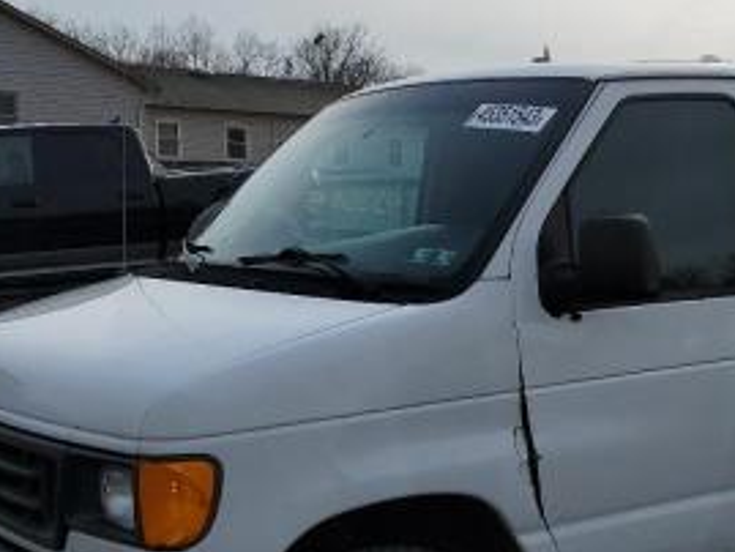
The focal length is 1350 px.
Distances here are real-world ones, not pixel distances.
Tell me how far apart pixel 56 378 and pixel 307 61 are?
78387mm

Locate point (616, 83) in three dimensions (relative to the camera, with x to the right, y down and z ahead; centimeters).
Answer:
(74, -57, 400)

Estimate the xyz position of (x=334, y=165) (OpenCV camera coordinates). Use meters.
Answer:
(-0.10, -0.36, 4.50)

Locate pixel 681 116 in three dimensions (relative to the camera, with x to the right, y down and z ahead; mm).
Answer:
(960, -491, 4104)

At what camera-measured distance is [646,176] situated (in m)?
3.99

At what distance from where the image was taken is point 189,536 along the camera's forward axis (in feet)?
10.5

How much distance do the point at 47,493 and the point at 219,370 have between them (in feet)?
2.04

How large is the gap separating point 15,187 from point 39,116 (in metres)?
20.9

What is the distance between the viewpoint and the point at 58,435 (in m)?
3.49

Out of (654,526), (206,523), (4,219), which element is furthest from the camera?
(4,219)

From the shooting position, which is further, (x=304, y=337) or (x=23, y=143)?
(x=23, y=143)

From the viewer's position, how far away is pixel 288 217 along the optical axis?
439cm

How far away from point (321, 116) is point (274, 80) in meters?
43.8

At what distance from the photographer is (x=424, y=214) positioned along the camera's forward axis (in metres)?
3.95

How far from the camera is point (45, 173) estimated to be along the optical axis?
1300 centimetres

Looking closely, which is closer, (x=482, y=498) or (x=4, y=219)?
(x=482, y=498)

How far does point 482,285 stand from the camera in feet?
11.9

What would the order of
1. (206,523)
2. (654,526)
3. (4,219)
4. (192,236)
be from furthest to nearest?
1. (4,219)
2. (192,236)
3. (654,526)
4. (206,523)

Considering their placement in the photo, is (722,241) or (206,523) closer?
(206,523)

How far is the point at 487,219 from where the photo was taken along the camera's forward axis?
376 centimetres

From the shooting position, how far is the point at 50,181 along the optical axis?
42.7ft

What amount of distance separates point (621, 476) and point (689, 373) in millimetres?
386

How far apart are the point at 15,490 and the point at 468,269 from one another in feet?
4.41
